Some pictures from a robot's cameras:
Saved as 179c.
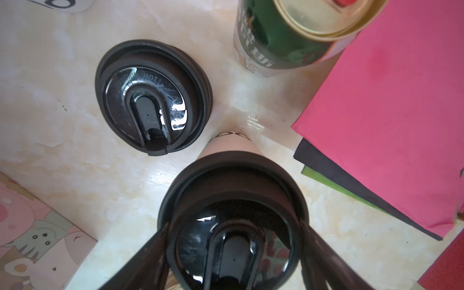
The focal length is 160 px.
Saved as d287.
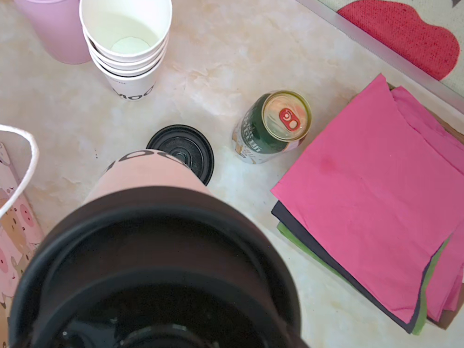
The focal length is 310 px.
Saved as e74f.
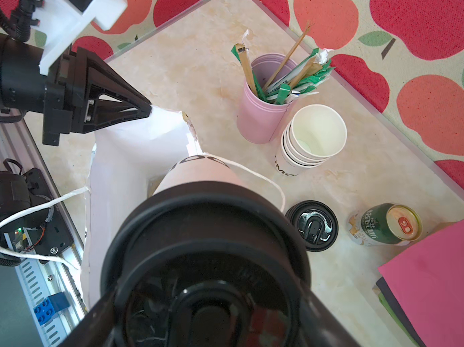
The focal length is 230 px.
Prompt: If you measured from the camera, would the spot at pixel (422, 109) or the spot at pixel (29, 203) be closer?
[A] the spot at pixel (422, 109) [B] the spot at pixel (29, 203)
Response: B

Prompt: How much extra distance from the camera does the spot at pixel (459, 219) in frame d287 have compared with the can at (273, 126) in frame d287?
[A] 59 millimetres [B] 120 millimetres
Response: B

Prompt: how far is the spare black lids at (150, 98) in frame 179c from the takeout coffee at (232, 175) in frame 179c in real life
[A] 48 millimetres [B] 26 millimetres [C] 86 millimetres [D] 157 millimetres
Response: C

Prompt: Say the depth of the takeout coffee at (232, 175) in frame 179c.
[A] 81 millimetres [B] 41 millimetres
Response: A

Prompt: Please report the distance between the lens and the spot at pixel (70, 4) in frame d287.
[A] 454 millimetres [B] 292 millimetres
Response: B

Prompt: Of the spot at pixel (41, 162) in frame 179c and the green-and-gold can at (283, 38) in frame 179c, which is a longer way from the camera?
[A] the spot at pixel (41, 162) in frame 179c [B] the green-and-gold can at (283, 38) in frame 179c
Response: A

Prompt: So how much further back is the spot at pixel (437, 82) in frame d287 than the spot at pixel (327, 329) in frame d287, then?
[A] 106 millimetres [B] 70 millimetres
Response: A

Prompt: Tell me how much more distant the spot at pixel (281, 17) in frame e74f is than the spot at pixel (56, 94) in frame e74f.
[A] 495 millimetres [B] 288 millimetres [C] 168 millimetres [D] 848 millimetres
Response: A

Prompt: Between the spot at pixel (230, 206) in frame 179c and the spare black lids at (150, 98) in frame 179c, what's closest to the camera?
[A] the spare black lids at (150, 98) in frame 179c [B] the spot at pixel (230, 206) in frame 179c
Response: B

